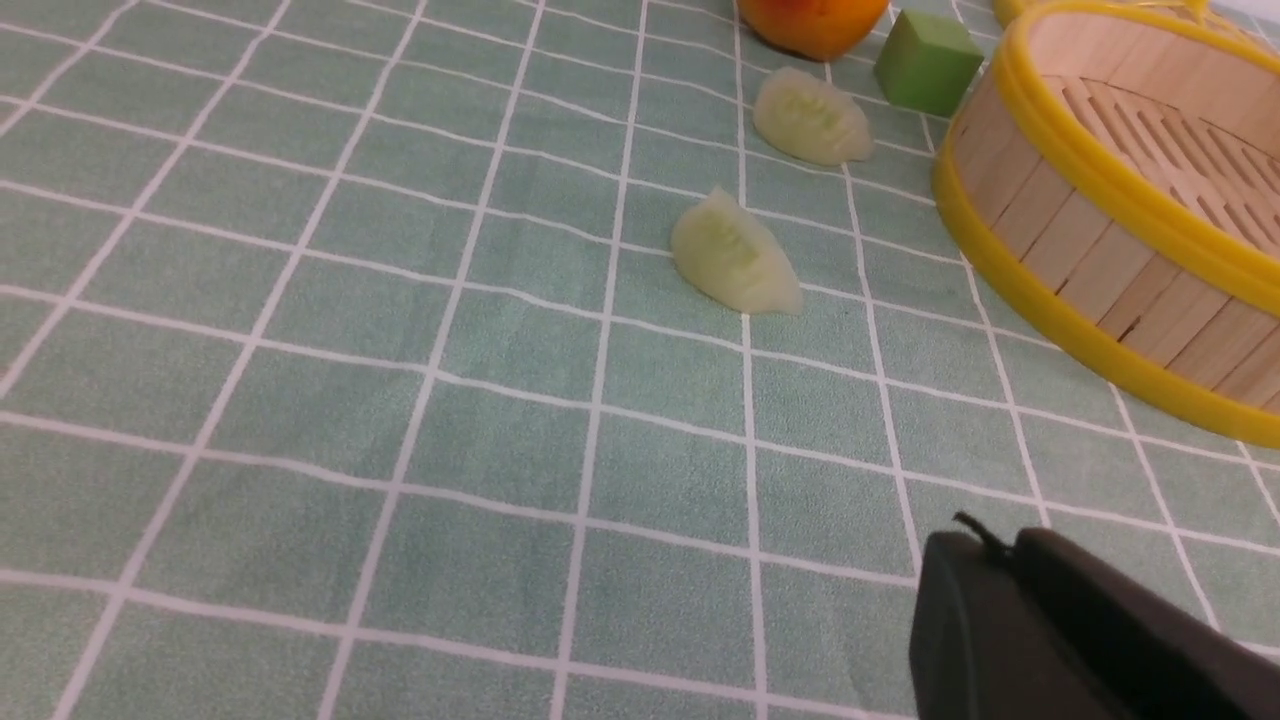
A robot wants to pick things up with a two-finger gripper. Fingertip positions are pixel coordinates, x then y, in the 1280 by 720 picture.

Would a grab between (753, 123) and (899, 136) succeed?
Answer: No

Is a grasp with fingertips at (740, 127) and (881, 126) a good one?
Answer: No

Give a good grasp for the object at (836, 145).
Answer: [[760, 71], [853, 167]]

